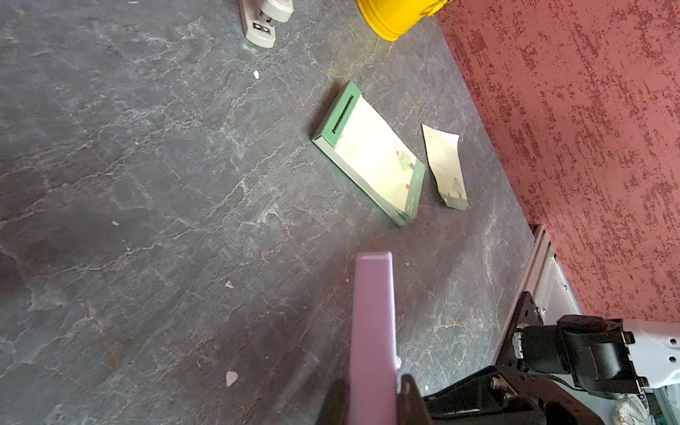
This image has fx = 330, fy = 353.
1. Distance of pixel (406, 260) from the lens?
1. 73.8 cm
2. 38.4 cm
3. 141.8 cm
2. 38.4 cm
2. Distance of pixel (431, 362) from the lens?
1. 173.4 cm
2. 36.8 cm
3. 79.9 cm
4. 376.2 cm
2. 36.8 cm
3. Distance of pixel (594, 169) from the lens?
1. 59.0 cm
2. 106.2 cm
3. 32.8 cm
1. 59.0 cm
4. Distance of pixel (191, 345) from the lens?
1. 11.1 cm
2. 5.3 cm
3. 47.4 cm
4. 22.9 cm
4. 22.9 cm
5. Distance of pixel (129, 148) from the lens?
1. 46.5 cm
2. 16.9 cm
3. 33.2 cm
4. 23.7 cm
4. 23.7 cm
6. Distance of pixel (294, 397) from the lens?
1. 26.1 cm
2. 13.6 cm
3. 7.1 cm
1. 26.1 cm
